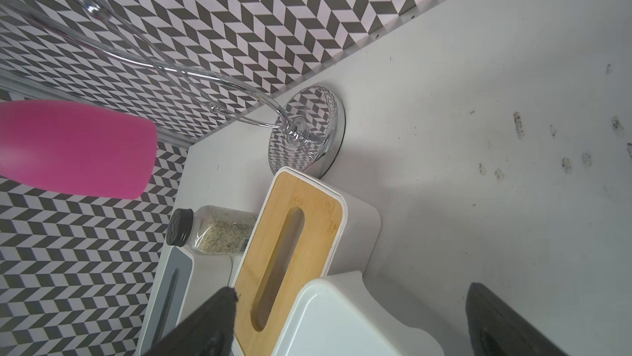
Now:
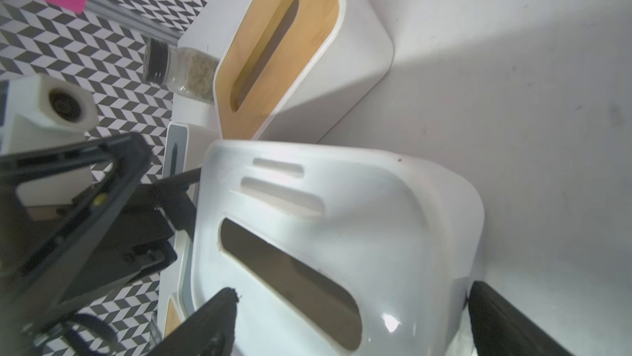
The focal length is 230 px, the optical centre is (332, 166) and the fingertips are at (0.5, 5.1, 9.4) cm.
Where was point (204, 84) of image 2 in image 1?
[217, 245]
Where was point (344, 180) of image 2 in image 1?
out of view
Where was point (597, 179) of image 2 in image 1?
out of view
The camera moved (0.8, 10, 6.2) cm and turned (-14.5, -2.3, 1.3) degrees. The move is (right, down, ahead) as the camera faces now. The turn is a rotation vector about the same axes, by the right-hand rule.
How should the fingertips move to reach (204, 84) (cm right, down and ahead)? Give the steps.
Match in image 1: (217, 245)
Lens distortion: small, but non-square pixels can throw off triangulation
Estimated depth ~ 26.3 cm
Right of the camera ~ -14.8 cm
Down from the camera ~ -8.8 cm
Offset = (right, down, depth) - fingertips = (-14.8, -8.8, 26.3) - (0.5, 5.1, 9.4) = (-15.3, -13.9, 16.9) cm
Between the fingers? no
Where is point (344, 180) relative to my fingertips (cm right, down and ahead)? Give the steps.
Match in image 1: out of view, so can't triangulate
Estimated depth ~ 10.0 cm
Right of the camera = (x - centre x) * depth / focal length = (344 - 332) * 10.0 / 230 = 0.5 cm
Down from the camera = (y - centre y) * depth / focal length = (180 - 166) * 10.0 / 230 = 0.6 cm
Offset = (right, down, depth) - fingertips = (0.5, 0.6, 10.0) - (0.5, 5.1, 9.4) = (0.0, -4.5, 0.6) cm
Between the fingers? no
